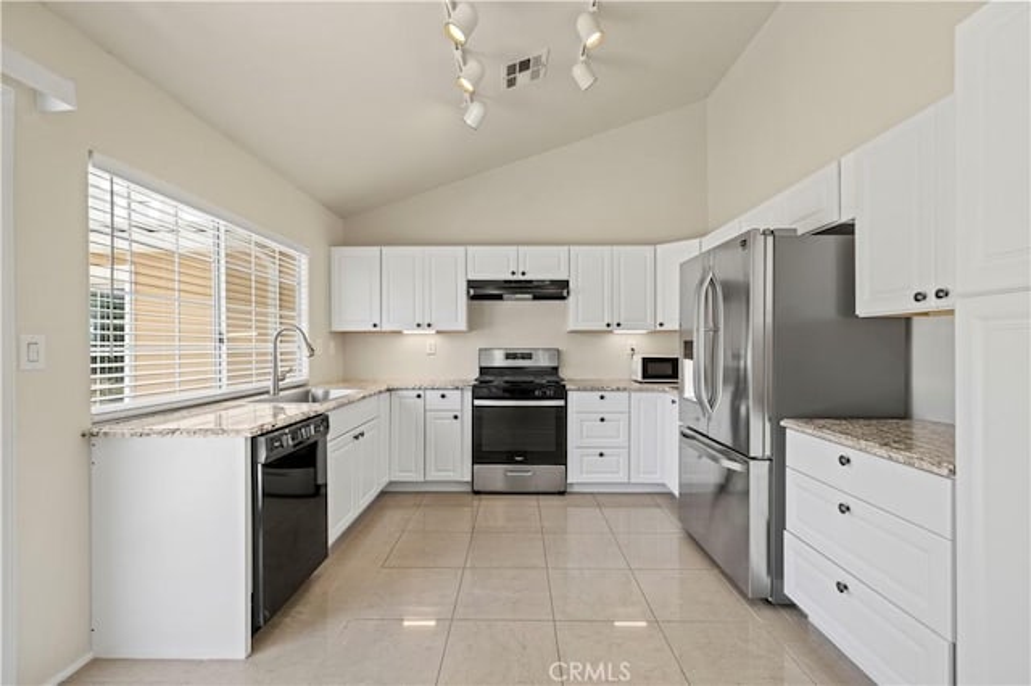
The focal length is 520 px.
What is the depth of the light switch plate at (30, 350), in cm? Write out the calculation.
Endpoints: (32, 334), (32, 369)
True size ≈ 12.0 cm
Size in the image = 369 - 334 = 35 px
Depth = focal length × true size / size in the image = 520 × 12.0 / 35 = 178.3 cm
